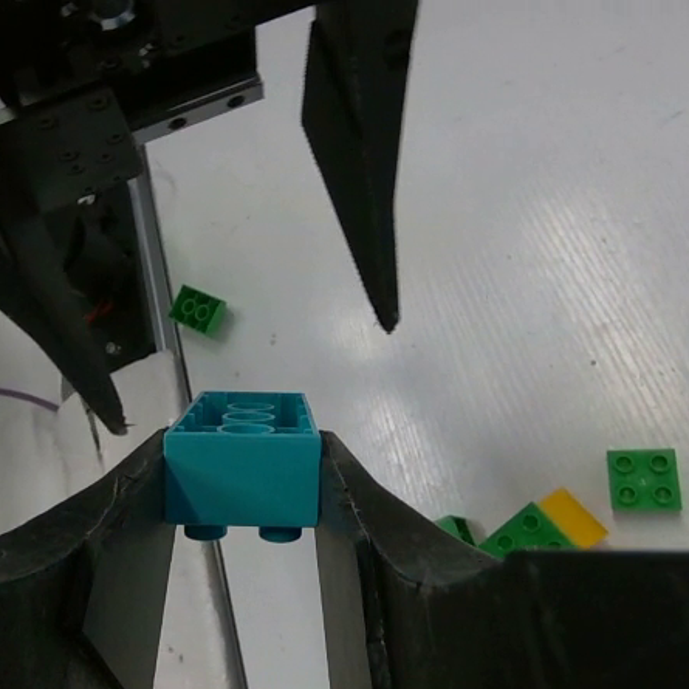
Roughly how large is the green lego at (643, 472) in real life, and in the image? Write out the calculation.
Real size ≈ 3.0 cm
Edges: (643, 451), (645, 510)
Size in the image = sqrt((645 - 643)^2 + (510 - 451)^2) = 59 px
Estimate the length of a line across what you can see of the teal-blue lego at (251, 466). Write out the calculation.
Real size ≈ 3.1 cm
Edges: (166, 466), (319, 466)
Size in the image = 319 - 166 = 153 px
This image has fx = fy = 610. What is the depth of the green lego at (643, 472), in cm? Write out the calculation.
Depth = focal length * real size / size in the image = 610 * 3.0 / 59 = 31.0 cm
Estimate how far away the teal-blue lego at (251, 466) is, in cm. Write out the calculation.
Depth = focal length * real size / size in the image = 610 * 3.1 / 153 = 12.4 cm
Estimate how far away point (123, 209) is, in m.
0.589
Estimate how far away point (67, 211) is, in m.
0.505
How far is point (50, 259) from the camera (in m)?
0.177
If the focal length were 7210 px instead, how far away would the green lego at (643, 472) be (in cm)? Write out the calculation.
Depth = focal length * real size / size in the image = 7210 * 3.0 / 59 = 366.6 cm
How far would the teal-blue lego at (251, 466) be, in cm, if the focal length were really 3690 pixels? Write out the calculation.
Depth = focal length * real size / size in the image = 3690 * 3.1 / 153 = 74.8 cm
